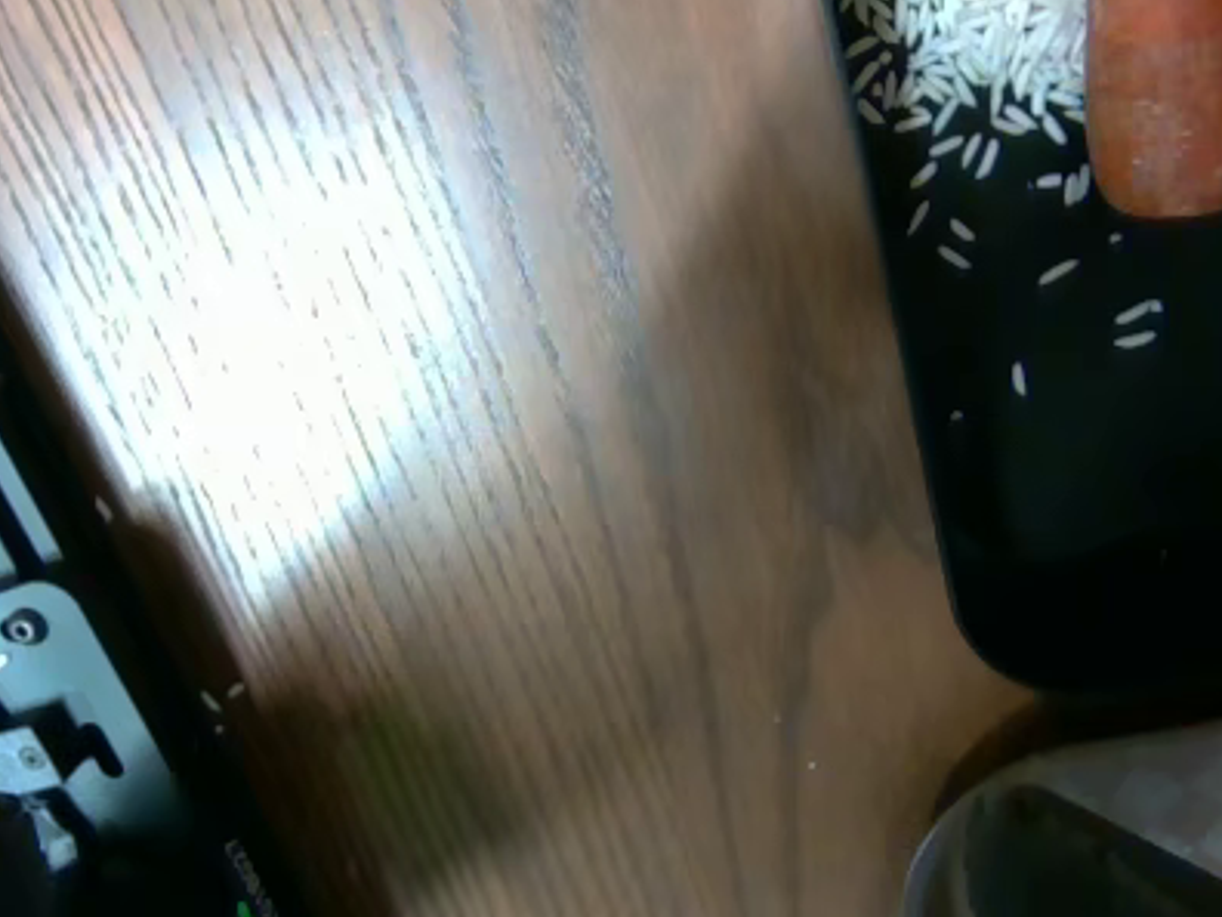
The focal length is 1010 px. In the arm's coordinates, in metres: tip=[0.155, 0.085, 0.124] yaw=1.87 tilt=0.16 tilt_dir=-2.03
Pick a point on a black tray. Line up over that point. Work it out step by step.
Black tray: pixel (1208, 507)
Spot straight below the gripper: (565, 431)
Error right in the picture ~ 0.135 m
Error up in the picture ~ -0.008 m
Picture right, in the arm's axes = (cos(yaw), sin(yaw)) = (cos(1.87), sin(1.87)) = (-0.295, 0.956)
Picture up, in the arm's axes = (-sin(yaw), cos(yaw)) = (-0.956, -0.295)
Move = error right * picture right + error up * picture up = 0.135 * (-0.295, 0.956) + (-0.008) * (-0.956, -0.295) = (-0.032, 0.131) m
Goal = tip + move = (0.155, 0.085) + (-0.032, 0.131) = (0.123, 0.216) m
Length of the move = sqrt((-0.032)**2 + 0.131**2) = 0.135 m
Lined up to begin with (within 0.02 m)? 0.135 >= 0.02, so no
